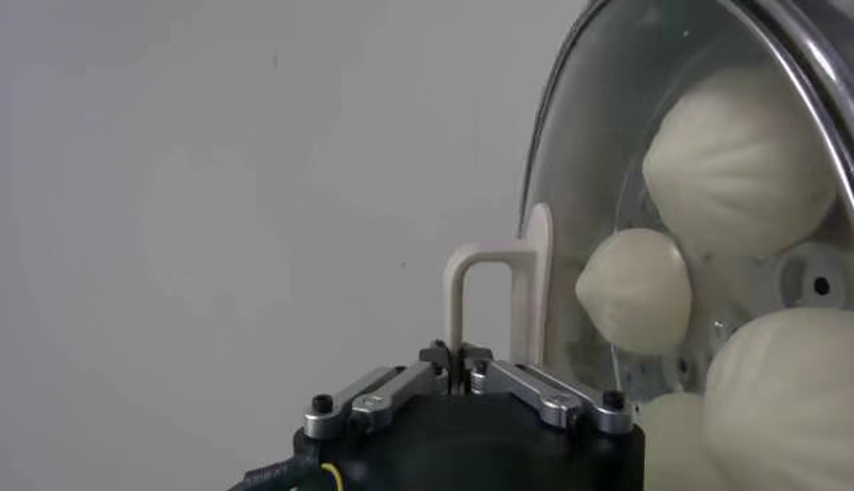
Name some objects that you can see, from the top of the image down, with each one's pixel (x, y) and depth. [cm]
- white steamed bun: [737, 166], 16.8 cm
- white steamed bun: [635, 288], 24.3 cm
- white steamed bun: [779, 407], 13.0 cm
- white steamed bun: [677, 459], 19.7 cm

